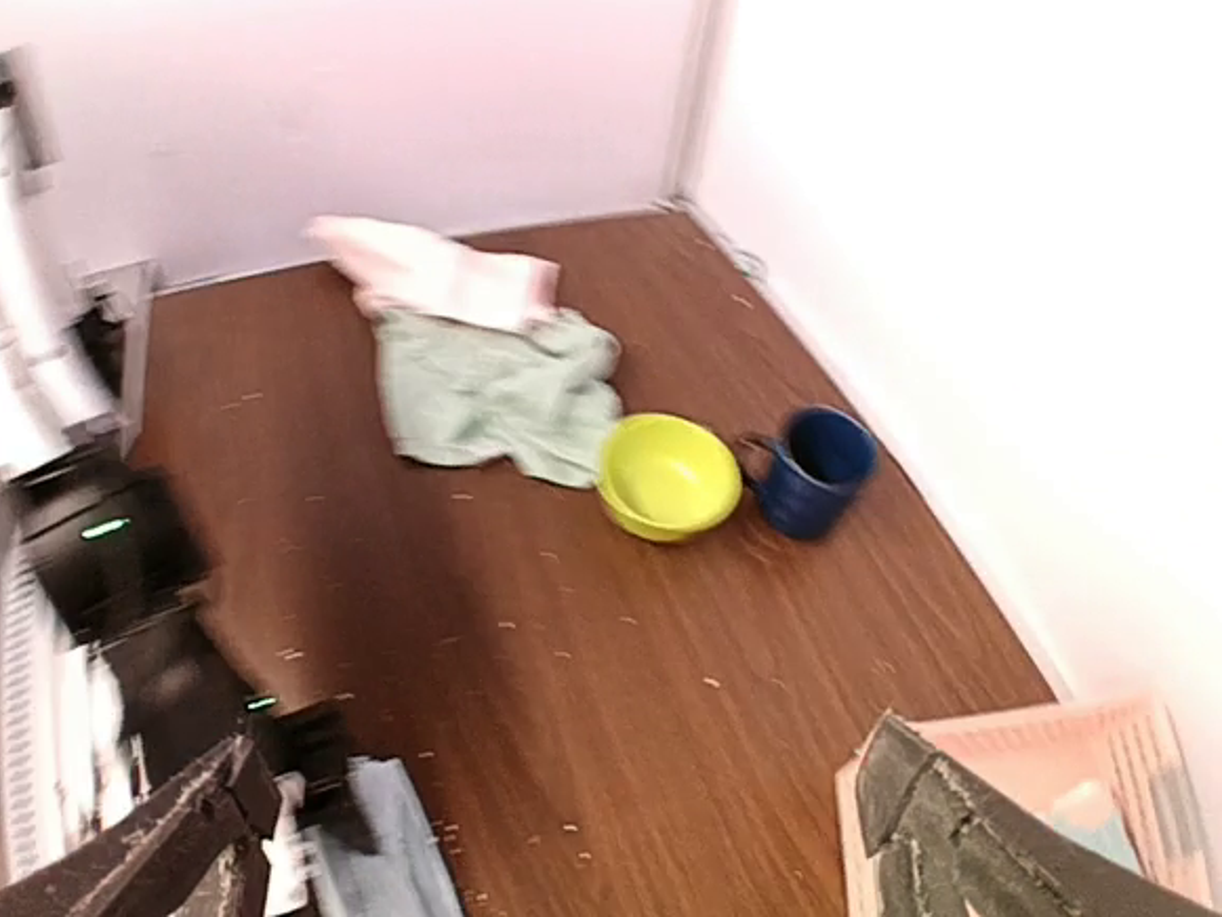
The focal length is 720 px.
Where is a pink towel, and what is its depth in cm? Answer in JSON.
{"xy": [402, 266], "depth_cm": 71.7}
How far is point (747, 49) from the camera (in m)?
0.791
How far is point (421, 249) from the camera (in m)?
0.720
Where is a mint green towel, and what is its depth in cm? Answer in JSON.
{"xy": [472, 396], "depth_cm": 63.8}
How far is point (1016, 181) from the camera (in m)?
0.500
